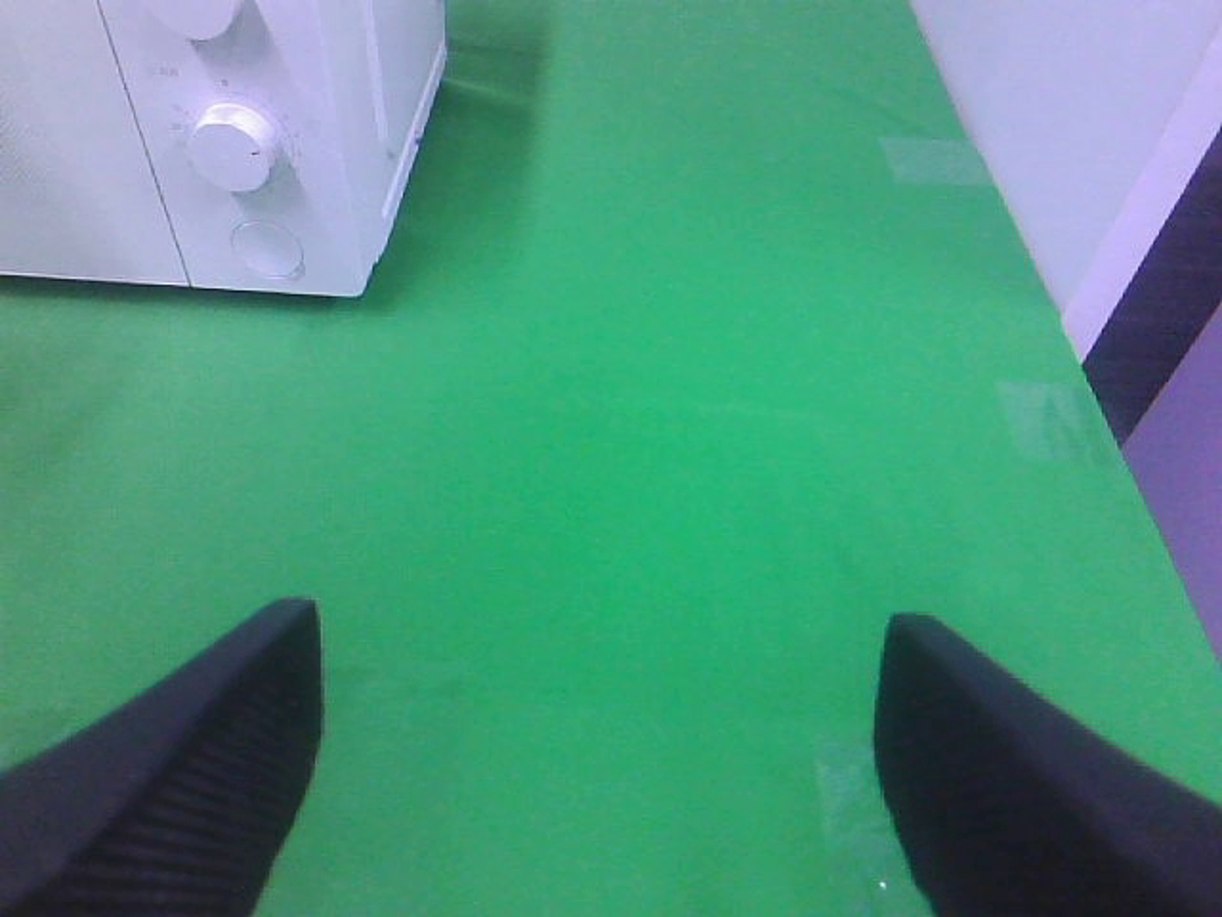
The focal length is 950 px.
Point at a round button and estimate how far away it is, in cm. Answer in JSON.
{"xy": [270, 249], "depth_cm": 48.7}
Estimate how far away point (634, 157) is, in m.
0.65
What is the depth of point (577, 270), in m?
0.56
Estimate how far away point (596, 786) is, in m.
0.35
